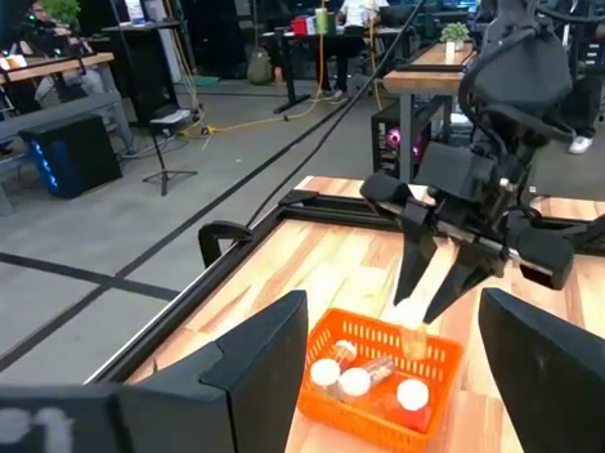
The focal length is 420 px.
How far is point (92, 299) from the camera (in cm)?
196.6
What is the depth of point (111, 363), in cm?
46.3
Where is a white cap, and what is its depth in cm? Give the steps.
Pixel: (412, 390)
Opposite edges: (412, 379), (412, 411)
Apparent size = 411 - 379 = 32 px
Real size ≈ 2.7 cm
Depth = focal length * real size / apparent size = 420 * 2.7 / 32 = 35.4 cm
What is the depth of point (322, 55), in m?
4.093
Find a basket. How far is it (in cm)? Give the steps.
Pixel: (372, 333)
Opposite edges: (359, 436), (392, 324)
Apparent size = sqrt((392 - 359)^2 + (436 - 324)^2) = 117 px
Real size ≈ 11.4 cm
Depth = focal length * real size / apparent size = 420 * 11.4 / 117 = 40.9 cm
